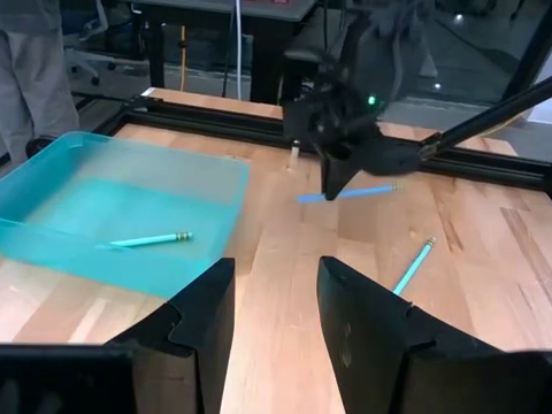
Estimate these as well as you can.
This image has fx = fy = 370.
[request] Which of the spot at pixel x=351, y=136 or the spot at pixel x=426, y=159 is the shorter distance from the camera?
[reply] the spot at pixel x=351, y=136
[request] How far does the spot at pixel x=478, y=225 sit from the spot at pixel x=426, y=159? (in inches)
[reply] roughly 5.6 inches
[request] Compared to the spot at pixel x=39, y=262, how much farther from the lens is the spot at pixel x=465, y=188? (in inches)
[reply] roughly 9.5 inches
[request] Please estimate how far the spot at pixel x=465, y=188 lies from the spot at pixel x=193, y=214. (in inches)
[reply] roughly 17.0 inches
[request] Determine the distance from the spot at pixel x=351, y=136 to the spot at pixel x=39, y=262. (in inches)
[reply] roughly 13.9 inches
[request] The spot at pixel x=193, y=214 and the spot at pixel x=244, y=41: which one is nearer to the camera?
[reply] the spot at pixel x=193, y=214
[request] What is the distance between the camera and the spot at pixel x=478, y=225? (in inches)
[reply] roughly 21.2 inches
